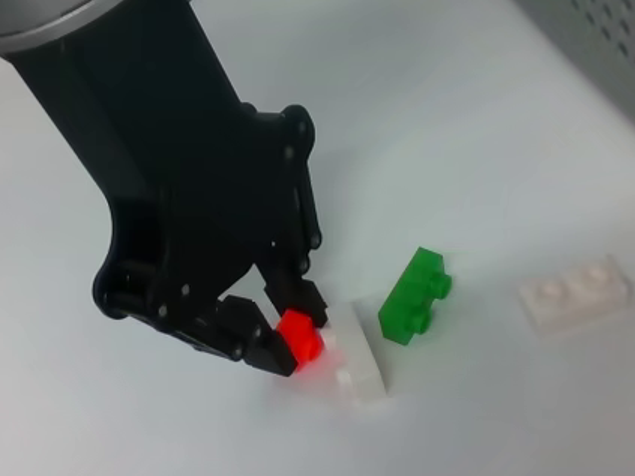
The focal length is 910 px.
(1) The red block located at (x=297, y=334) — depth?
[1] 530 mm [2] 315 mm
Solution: 2
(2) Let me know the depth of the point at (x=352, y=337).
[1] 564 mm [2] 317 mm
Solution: 2
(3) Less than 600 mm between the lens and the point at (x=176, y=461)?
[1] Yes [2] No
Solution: 1
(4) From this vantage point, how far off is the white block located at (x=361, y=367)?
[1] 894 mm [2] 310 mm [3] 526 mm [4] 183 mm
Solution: 2
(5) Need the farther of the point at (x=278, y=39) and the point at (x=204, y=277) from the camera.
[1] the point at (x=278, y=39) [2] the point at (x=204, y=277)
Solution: 1
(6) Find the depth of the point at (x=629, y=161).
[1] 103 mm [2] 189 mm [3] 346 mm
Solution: 3
